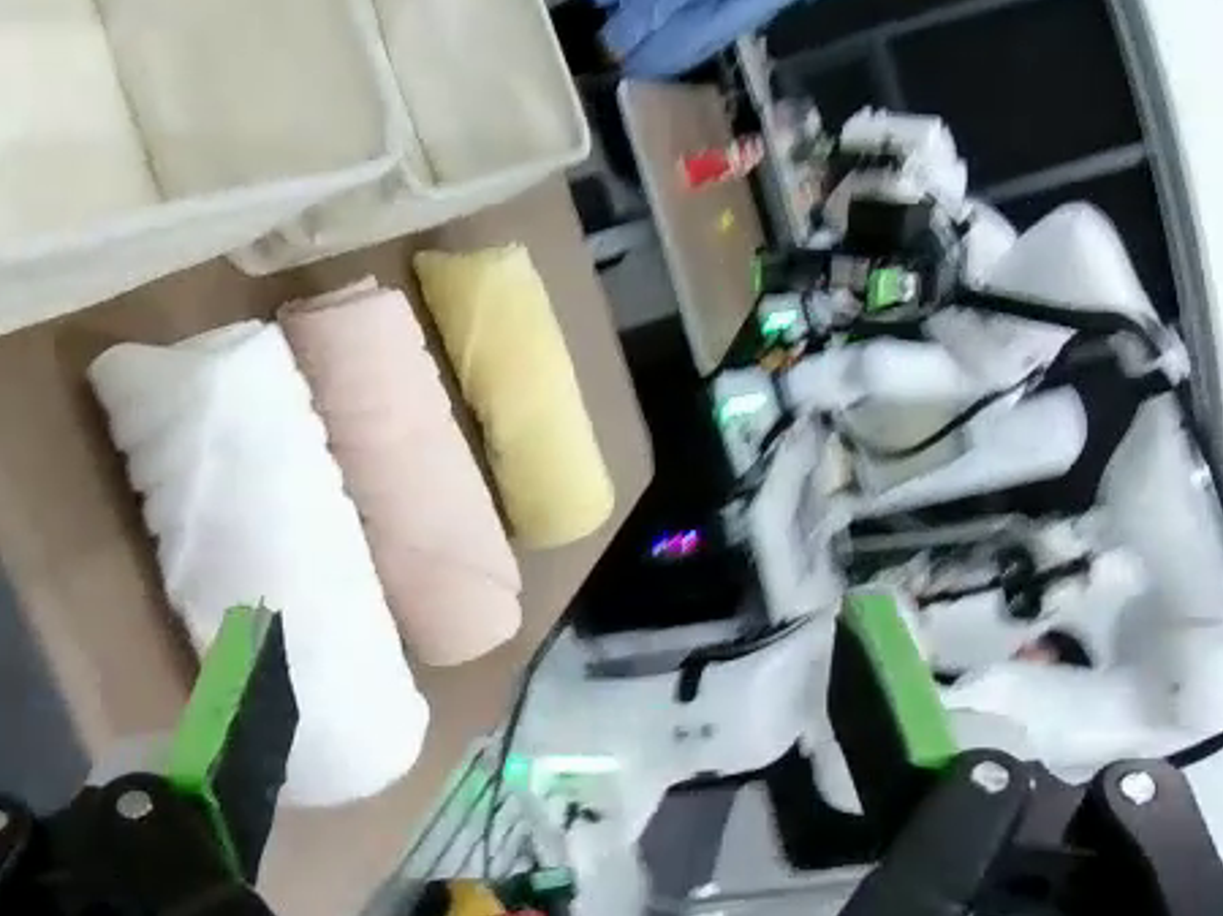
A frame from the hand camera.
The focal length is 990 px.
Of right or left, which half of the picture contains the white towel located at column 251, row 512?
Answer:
left
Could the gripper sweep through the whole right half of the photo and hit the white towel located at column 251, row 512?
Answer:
no
